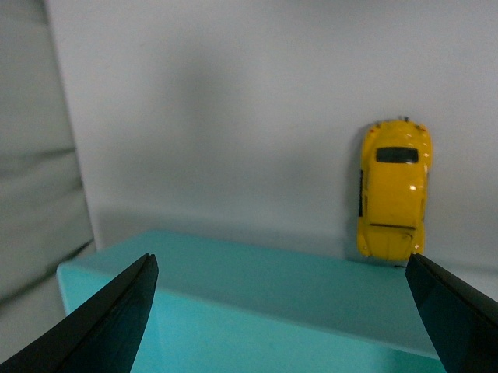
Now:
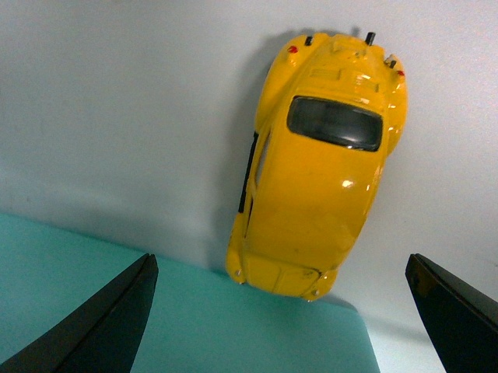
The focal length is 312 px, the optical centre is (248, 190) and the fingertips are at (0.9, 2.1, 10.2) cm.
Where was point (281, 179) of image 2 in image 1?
[378, 183]
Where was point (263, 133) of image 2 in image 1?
[365, 168]
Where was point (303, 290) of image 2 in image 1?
[404, 250]
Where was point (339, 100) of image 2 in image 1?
[397, 146]
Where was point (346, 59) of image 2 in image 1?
[397, 129]
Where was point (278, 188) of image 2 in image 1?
[377, 187]
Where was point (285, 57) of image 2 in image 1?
[369, 134]
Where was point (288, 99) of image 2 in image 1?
[374, 150]
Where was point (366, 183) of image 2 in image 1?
[417, 177]
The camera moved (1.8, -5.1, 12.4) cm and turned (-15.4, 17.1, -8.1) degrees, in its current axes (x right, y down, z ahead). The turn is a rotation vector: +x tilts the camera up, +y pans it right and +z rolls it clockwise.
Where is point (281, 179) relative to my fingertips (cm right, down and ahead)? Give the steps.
Match in image 1: (378, 183)
Lens distortion: small
With the camera's turn undone = (378, 183) rotated by (15.4, -17.1, 8.1) degrees = (286, 112)
Parallax in y = 112 - 179 = -67 px
Pixels from centre = 112 - 190 = -78 px
Depth = (focal length * move down - pixels from centre * move ahead) / parallax = (312 * (-5.1) - (-78) * 12.4) / (-67) = (-1591.2 - (-967.2)) / (-67) = -624 / (-67) = 9.3 cm
Right of the camera = (x - centre x) * depth / focal length = (281 - 248) * 9.3 / 312 = 1.0 cm
Down from the camera = (y - centre y) * depth / focal length = (179 - 190) * 9.3 / 312 = -0.3 cm
Offset = (right, down, depth) - fingertips = (1.0, -0.3, 9.3) - (0.9, 2.1, 10.2) = (0.1, -2.4, -0.9) cm
Is that point where the fingertips would close? no
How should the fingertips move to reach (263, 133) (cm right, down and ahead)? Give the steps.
Match in image 1: (365, 168)
Lens distortion: small, but there's too little parallax to triangulate reliably
Depth by eye ~ 9.5 cm
Right of the camera = (x - centre x) * depth / focal length = (263 - 248) * 9.5 / 312 = 0.5 cm
Down from the camera = (y - centre y) * depth / focal length = (133 - 190) * 9.5 / 312 = -1.7 cm
Offset = (right, down, depth) - fingertips = (0.5, -1.7, 9.5) - (0.9, 2.1, 10.2) = (-0.4, -3.8, -0.7) cm
Is that point where the fingertips would close? no
